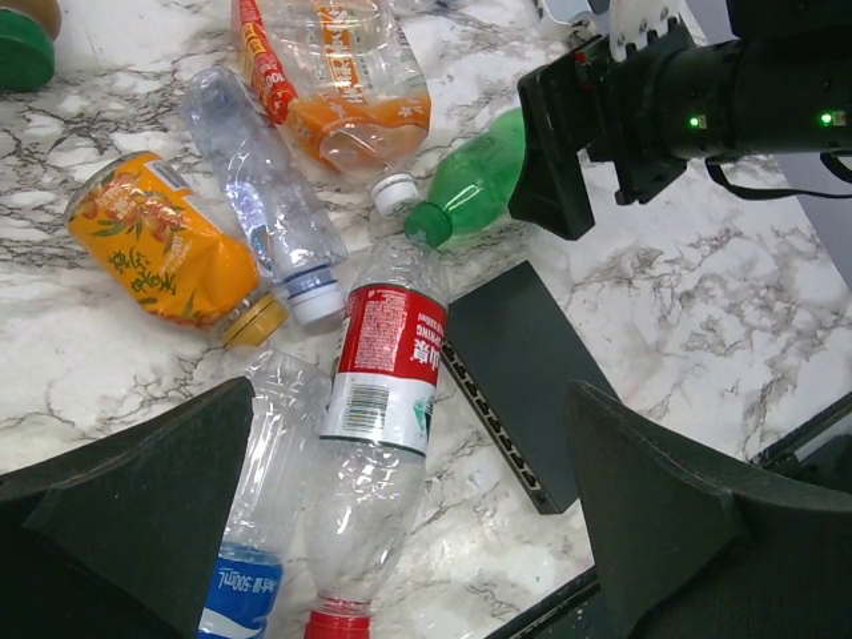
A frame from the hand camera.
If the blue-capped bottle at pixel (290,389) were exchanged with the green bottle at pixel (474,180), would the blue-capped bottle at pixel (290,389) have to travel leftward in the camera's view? no
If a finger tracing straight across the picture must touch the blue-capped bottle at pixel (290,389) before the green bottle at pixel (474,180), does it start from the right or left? left
